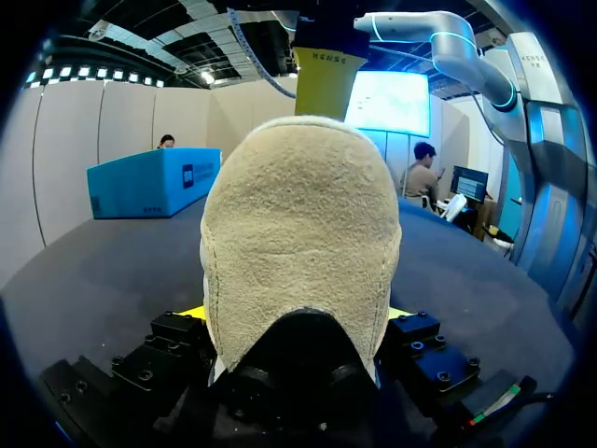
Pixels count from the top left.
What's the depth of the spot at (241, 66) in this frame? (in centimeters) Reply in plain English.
Around 349cm.
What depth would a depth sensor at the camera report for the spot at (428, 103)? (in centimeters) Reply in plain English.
The camera is 122cm from the spot at (428, 103).
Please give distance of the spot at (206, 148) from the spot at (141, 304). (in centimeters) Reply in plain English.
About 50cm.
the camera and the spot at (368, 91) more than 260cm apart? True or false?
false
